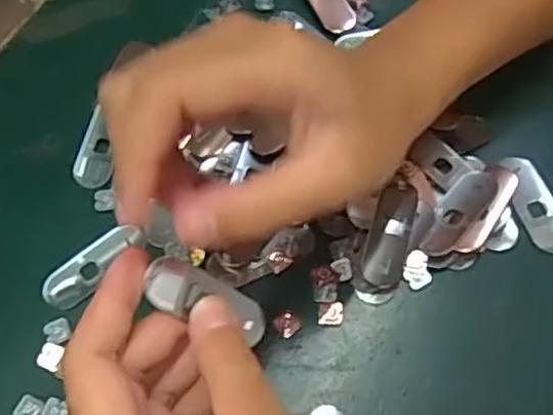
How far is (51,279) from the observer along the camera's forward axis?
30.2 centimetres

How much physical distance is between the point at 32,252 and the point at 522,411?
8.68 inches

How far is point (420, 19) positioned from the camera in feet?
0.950

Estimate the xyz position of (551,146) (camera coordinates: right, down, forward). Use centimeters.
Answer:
(13.2, -2.9, 32.9)

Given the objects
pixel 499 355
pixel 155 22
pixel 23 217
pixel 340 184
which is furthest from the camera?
pixel 155 22

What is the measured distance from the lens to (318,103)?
217 mm

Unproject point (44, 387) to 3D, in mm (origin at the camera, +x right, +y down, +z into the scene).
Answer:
(-95, 74, 281)

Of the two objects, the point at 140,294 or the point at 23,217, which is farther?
the point at 23,217

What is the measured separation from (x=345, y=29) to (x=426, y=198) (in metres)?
0.108

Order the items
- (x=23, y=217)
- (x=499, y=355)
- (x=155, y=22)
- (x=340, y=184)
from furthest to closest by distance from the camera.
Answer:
(x=155, y=22)
(x=23, y=217)
(x=499, y=355)
(x=340, y=184)

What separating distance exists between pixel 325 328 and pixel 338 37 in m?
0.158

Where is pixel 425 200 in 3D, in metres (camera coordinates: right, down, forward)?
(0.068, -0.003, 0.313)

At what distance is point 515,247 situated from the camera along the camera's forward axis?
0.308 meters

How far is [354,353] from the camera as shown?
0.288m

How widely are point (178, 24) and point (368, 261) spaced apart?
167 millimetres

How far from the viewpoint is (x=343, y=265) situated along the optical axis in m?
0.303

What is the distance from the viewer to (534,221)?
1.028 ft

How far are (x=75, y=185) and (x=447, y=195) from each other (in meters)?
0.174

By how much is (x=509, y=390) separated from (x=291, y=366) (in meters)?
0.089

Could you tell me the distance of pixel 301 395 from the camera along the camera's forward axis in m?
0.281

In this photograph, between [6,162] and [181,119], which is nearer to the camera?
[181,119]

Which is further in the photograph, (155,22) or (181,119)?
(155,22)

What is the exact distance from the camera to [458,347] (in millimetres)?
288
